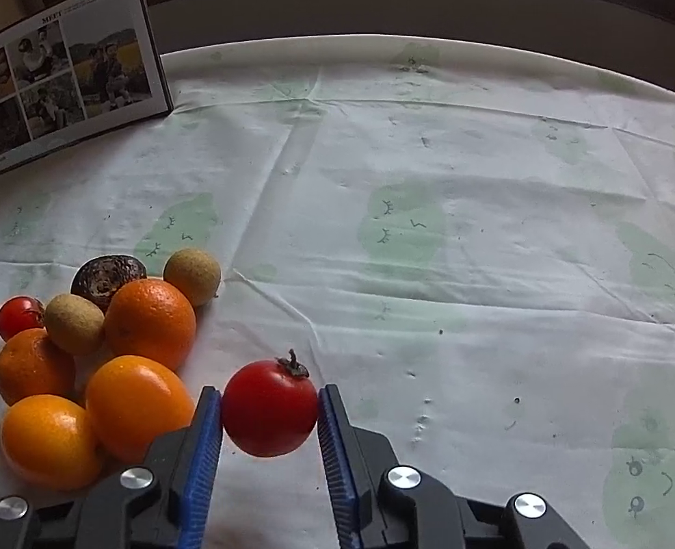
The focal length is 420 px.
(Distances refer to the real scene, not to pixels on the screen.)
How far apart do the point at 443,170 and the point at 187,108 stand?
23.5 cm

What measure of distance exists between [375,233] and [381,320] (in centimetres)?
5.4

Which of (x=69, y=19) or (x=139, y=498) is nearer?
(x=139, y=498)

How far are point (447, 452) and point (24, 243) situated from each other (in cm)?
29.1

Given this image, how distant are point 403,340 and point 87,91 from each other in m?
0.35

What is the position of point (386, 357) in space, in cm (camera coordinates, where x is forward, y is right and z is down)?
(16.4, 2.0, 3.2)

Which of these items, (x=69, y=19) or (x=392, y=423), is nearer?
(x=392, y=423)

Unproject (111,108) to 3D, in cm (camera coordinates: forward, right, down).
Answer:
(32.6, -20.3, -15.8)

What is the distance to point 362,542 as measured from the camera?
0.07 metres

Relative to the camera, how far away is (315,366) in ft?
0.54

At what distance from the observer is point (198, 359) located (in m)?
0.17

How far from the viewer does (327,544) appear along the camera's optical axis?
0.12 m

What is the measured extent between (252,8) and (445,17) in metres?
0.32

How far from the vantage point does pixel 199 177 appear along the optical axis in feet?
0.85

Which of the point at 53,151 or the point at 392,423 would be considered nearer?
the point at 392,423

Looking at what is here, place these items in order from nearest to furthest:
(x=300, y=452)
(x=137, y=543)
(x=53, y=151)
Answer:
1. (x=137, y=543)
2. (x=300, y=452)
3. (x=53, y=151)

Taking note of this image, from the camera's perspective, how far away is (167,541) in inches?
2.35

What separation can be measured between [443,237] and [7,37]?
42.1cm

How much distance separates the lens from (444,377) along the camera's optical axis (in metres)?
0.15

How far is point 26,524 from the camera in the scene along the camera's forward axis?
0.165 ft

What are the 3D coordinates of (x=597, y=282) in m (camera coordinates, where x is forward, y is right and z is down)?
(0.182, 0.131, 0.002)

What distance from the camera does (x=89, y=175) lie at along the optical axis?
0.28m

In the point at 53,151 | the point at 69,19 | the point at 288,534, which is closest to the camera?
the point at 288,534
